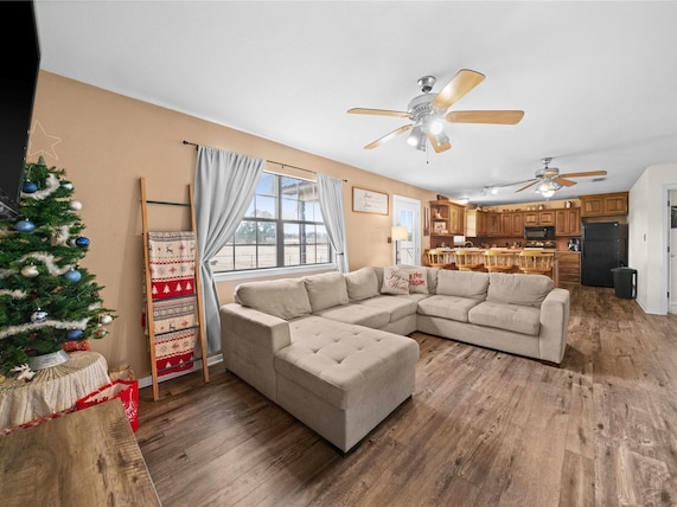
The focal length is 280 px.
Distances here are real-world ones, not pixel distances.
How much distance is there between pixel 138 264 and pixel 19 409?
1.24m

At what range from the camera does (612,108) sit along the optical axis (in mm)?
2627

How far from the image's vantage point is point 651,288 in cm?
463

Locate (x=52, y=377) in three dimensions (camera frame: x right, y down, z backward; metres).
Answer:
(-1.68, 0.73, -1.66)

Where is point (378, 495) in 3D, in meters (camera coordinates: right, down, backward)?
(0.21, 1.23, -1.42)

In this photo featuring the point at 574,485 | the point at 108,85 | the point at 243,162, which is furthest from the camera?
the point at 243,162

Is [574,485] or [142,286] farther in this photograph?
[142,286]

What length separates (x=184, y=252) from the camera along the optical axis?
2673 mm

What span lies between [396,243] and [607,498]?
469cm

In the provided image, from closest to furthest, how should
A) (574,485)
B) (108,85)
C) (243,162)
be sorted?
(574,485) < (108,85) < (243,162)

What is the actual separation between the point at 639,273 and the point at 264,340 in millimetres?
7168

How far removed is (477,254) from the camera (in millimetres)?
5466

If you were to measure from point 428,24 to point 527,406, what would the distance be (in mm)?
2719

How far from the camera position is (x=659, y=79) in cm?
214

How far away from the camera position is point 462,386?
242cm

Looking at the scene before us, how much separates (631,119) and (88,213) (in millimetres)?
5166

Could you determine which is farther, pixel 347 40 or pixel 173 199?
pixel 173 199

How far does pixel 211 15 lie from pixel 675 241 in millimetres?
8012

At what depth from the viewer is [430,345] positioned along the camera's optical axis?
3.36 metres

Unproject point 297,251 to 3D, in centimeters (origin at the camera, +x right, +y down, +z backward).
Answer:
(-59, -2, -397)

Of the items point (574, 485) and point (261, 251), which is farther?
point (261, 251)

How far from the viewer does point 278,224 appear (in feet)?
12.2

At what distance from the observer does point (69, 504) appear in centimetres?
62
